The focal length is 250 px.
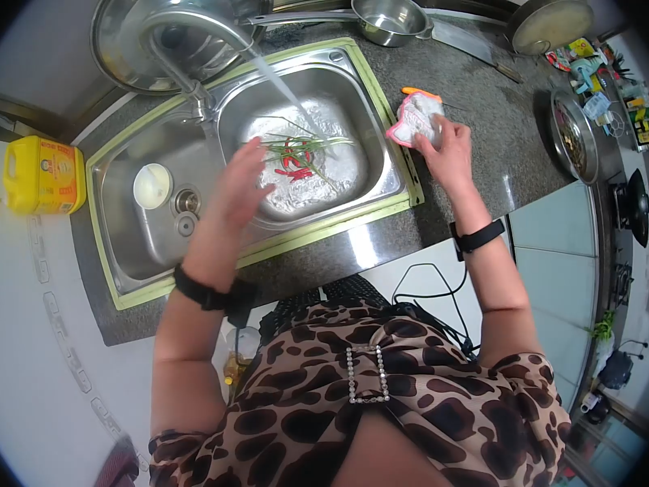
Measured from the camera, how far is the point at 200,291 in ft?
0.874

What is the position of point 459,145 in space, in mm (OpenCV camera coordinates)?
(216, -157, 334)

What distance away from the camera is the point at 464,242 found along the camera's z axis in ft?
1.109

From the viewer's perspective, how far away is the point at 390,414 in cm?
15.4

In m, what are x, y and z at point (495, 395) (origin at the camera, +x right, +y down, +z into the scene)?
(0.139, 0.122, 0.137)

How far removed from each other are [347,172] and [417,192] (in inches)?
7.96

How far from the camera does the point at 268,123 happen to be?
1.918 ft

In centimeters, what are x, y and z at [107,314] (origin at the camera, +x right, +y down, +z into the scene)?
(-58.0, 18.6, 45.5)

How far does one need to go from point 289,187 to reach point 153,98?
0.439m

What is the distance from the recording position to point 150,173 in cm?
57.4

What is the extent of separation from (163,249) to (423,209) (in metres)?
0.689

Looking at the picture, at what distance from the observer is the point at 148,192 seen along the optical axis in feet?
1.911

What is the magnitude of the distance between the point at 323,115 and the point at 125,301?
2.274 ft

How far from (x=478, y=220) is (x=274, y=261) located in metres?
0.363

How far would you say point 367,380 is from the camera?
184 mm

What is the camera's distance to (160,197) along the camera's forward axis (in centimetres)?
59.6

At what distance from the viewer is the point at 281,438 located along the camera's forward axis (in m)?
0.145

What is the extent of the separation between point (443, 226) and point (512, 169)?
267 mm
